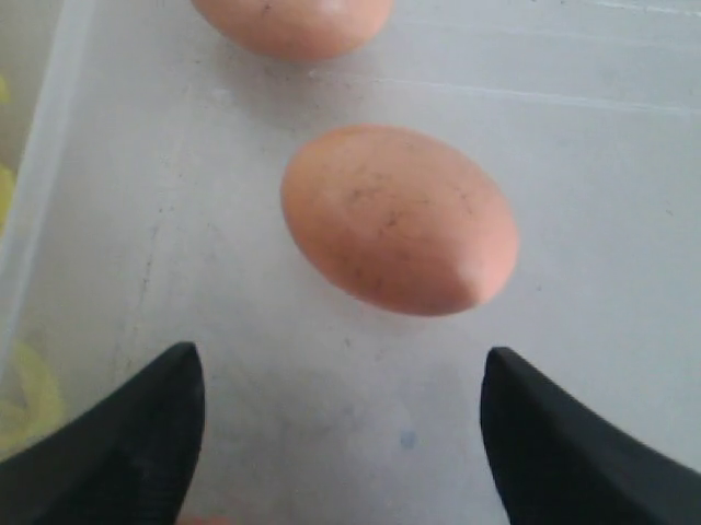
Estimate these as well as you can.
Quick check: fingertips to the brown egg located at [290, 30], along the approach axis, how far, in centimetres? 5.1
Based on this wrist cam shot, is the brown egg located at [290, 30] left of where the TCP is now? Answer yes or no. yes
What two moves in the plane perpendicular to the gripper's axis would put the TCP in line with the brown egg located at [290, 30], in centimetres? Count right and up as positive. -1.4, 7.4
